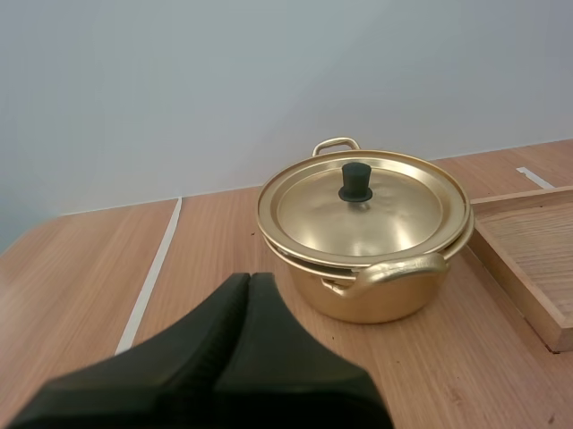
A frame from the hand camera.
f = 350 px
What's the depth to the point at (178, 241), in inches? About 16.1 inches.
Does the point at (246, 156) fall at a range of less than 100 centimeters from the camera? Yes.
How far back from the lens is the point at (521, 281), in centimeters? About 25.8 centimeters.
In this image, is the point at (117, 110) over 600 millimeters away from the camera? No.
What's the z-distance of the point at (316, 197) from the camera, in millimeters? About 300 millimeters.
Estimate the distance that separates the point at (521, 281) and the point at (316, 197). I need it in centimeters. About 16.9 centimeters.
